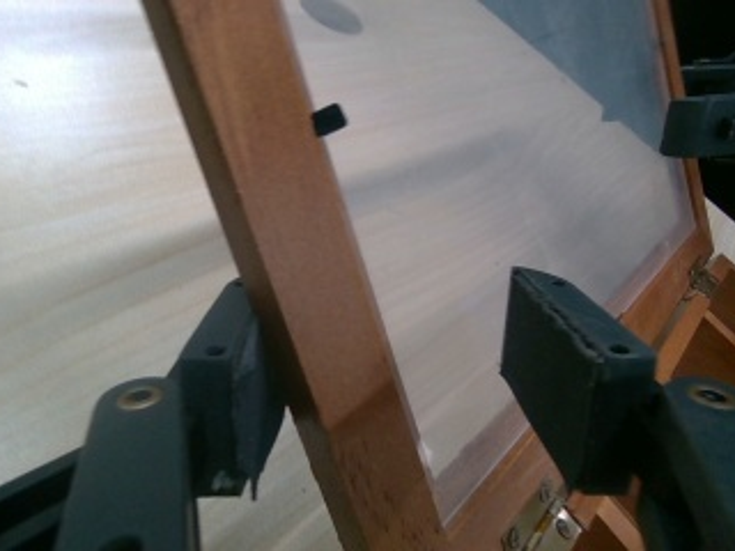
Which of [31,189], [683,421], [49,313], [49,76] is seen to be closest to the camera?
[683,421]

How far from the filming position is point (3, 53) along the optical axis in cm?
20.0

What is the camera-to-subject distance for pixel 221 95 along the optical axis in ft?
0.223

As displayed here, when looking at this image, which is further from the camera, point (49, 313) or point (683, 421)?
point (49, 313)

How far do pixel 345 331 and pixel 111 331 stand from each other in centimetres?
10.4

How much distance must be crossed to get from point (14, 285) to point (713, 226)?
1.602 feet

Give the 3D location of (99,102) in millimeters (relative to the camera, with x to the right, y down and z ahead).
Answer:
(-114, -74, 207)

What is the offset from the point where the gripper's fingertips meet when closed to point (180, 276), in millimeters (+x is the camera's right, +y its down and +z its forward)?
(-71, -7, 60)

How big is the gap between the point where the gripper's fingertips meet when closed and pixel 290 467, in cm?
7.0

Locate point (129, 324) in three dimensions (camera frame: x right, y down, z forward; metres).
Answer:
(-0.076, 0.016, 0.155)

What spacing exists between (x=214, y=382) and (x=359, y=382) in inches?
0.94

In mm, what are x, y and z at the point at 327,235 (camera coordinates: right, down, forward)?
(-7, -6, 80)

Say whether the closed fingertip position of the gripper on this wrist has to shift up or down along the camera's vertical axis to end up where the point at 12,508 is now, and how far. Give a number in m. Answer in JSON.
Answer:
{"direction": "down", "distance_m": 0.020}

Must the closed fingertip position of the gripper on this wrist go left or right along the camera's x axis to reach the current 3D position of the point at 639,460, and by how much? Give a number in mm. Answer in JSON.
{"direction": "right", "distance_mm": 32}

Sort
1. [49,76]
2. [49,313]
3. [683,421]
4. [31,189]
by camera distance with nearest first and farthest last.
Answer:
[683,421] < [49,313] < [31,189] < [49,76]

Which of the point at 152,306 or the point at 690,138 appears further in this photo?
the point at 690,138

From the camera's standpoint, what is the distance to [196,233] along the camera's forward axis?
18.8 centimetres

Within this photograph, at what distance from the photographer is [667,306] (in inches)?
8.22

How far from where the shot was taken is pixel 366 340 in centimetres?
8.3

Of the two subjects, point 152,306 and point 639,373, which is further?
point 152,306

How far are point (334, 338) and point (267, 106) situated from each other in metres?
0.037

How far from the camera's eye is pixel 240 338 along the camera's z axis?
0.242 ft

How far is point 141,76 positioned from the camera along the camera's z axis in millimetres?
228

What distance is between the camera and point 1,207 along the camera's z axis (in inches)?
6.28

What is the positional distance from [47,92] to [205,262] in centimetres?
10.1

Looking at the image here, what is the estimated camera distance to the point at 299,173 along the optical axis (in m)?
0.077

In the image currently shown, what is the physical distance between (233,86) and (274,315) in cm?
3.4
